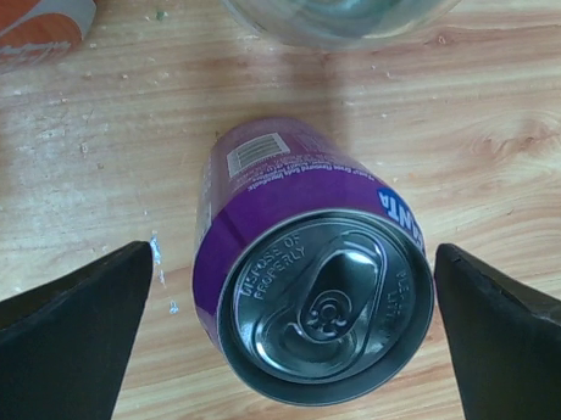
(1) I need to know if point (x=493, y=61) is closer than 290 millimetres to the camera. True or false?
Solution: True.
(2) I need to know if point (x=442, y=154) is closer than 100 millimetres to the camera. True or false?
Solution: False.
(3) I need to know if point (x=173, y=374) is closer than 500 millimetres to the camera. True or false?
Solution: True.
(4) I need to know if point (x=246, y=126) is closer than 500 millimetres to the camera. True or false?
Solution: True.
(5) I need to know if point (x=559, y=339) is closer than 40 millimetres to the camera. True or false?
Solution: False.
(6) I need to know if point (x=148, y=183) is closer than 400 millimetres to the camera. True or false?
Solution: True.
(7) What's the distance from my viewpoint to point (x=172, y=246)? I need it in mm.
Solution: Around 227 millimetres.
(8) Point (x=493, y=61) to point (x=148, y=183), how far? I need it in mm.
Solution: Around 169 millimetres.
